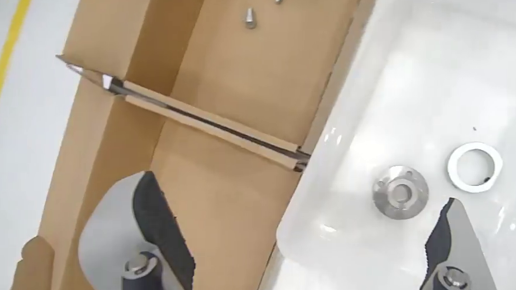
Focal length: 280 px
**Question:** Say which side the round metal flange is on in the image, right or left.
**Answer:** right

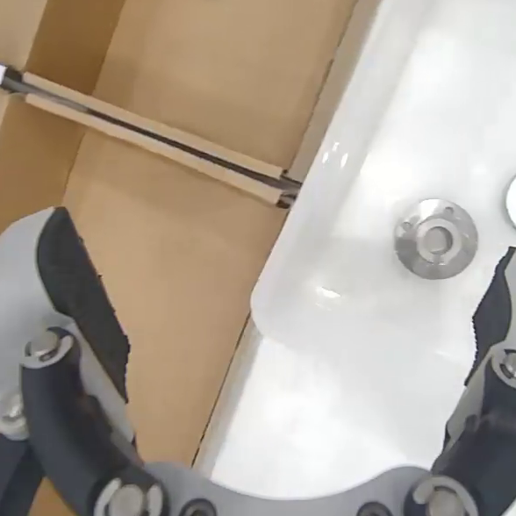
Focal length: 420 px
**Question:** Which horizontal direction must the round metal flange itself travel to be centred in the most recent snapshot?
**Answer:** left

